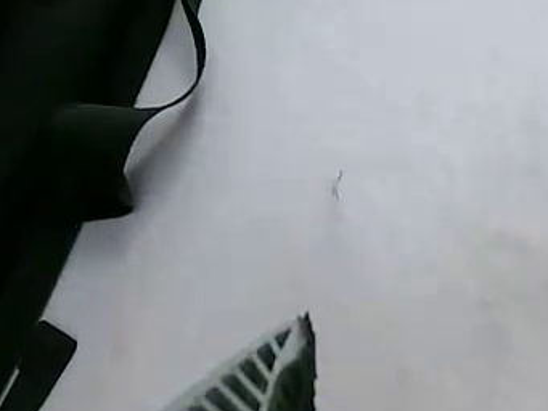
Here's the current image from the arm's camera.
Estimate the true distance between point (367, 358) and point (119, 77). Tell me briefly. Roughly 8 in in a straight line.
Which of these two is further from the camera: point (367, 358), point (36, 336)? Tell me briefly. Point (36, 336), I'd say.
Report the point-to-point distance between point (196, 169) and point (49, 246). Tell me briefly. Around 3 in, point to point.
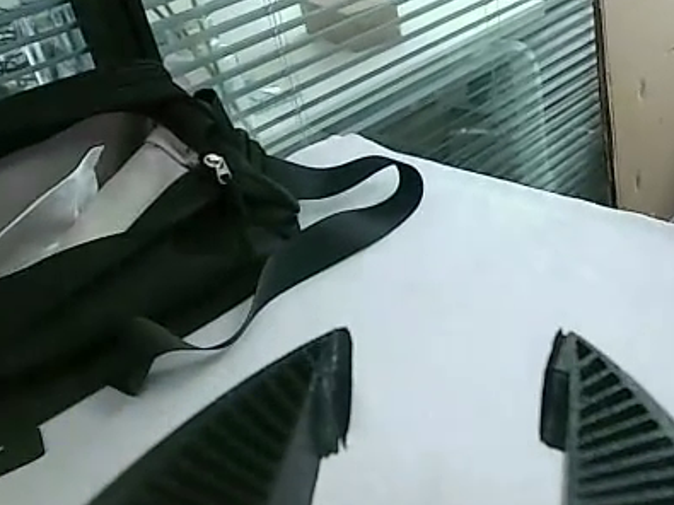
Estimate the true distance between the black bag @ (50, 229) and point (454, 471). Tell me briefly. Roughly 12 in in a straight line.
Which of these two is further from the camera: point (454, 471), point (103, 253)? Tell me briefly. Point (103, 253), I'd say.
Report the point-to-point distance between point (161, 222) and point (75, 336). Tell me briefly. Around 4 in, point to point.
